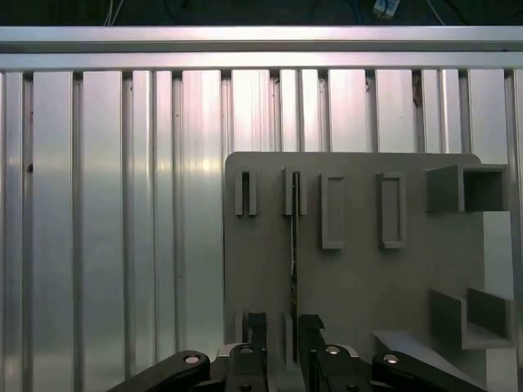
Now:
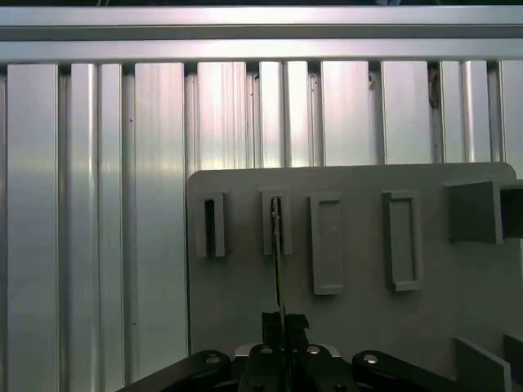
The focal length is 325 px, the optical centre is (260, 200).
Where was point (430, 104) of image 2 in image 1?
[414, 103]
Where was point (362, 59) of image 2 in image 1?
[360, 68]
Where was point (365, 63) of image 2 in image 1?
[363, 71]
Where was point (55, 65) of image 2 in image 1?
[119, 72]
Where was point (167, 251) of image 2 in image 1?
[208, 217]
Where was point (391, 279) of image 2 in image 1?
[381, 239]
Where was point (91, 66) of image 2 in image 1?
[148, 73]
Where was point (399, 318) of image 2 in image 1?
[388, 269]
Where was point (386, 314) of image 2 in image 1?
[379, 266]
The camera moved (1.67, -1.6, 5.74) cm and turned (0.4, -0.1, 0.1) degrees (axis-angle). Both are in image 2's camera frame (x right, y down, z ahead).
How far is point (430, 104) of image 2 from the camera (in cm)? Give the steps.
In image 1: (414, 103)
Lens distortion: small
With the camera's turn undone = (414, 103) rotated by (-0.4, 0.1, -0.1) degrees = (414, 105)
Disparity in x = 414 - 430 = -16 px
Pixels from centre = 414 - 260 = 154 px
Depth = (focal length · move right - pixels from centre · move ahead) / disparity = (325 · 1.67 - 154 · 5.74) / (-16) = (542.75 - 883.96) / (-16) = -341.21 / (-16) = 21.3 cm
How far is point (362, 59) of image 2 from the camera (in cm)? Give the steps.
In image 1: (360, 68)
Lens distortion: small
With the camera's turn undone = (360, 68) rotated by (-0.4, 0.1, -0.1) degrees = (360, 70)
Disparity in y = 70 - 59 = 11 px
Pixels from centre = 70 - 200 = -130 px
Depth = (focal length · move down - pixels from centre · move ahead) / disparity = (325 · (-1.6) - (-130) · 5.74) / 11 = (-520 - (-746.2)) / 11 = 226.2 / 11 = 20.6 cm
